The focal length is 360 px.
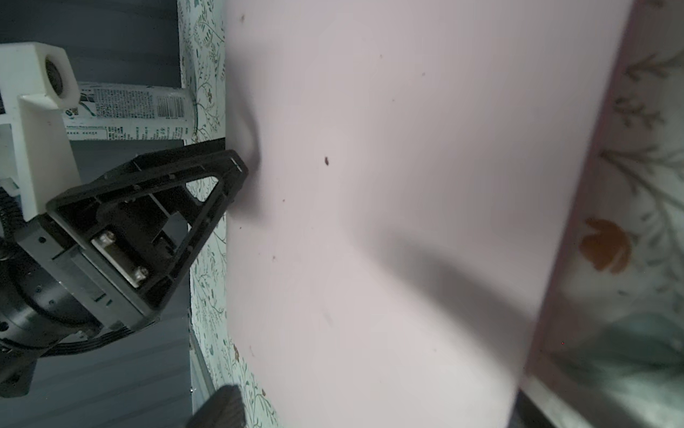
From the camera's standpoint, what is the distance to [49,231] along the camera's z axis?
0.182m

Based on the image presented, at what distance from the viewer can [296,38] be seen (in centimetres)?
14.5

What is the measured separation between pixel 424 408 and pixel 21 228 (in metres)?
0.193

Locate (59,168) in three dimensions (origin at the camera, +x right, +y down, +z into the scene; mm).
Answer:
(-155, -24, 214)

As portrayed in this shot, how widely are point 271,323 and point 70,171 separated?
14.1cm

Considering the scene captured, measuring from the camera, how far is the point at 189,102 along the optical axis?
43.4cm

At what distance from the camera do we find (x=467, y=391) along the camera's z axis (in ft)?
0.327

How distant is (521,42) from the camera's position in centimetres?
7.0

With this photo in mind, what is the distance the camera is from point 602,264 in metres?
0.080

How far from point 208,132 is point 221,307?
0.185 metres

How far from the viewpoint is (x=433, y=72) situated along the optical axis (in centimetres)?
8.7

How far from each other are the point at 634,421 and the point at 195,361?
67.3 cm

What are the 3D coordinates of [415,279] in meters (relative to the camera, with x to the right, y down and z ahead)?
(0.022, 0.018, 0.108)

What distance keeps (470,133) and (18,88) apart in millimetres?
223

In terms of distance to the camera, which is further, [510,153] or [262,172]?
[262,172]

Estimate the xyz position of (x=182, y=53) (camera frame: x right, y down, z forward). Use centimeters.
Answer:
(-20.2, -19.2, 47.5)

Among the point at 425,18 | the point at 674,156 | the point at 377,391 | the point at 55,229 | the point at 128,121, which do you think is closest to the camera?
the point at 674,156

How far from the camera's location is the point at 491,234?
8.6 cm

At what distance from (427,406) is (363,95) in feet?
0.302

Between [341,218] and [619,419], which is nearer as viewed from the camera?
[619,419]

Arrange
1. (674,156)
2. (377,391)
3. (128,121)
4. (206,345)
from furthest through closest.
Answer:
(206,345), (128,121), (377,391), (674,156)

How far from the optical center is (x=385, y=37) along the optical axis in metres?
0.099
